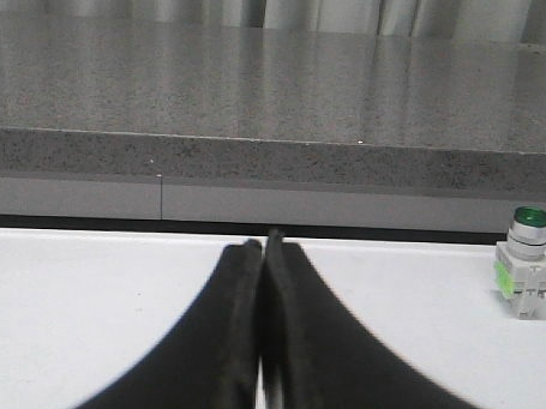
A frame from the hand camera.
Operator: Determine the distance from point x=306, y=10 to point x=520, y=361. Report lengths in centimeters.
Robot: 78.8 centimeters.
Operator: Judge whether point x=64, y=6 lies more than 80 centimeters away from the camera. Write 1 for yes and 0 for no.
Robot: 1
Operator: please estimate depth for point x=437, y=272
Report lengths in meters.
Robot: 0.522 meters.
